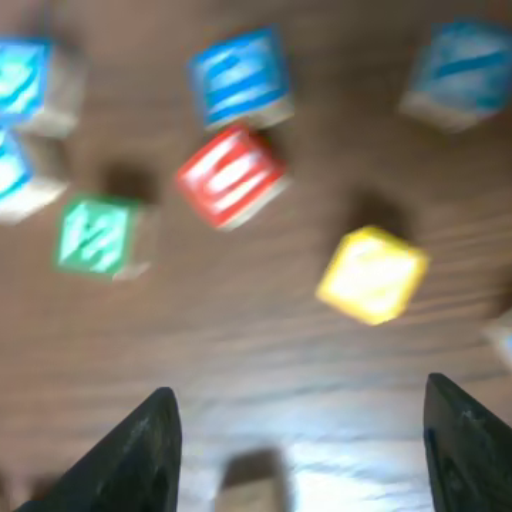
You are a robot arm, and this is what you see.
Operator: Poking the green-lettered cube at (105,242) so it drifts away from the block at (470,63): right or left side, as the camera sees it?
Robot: right
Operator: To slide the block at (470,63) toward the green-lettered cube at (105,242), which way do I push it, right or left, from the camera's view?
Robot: left
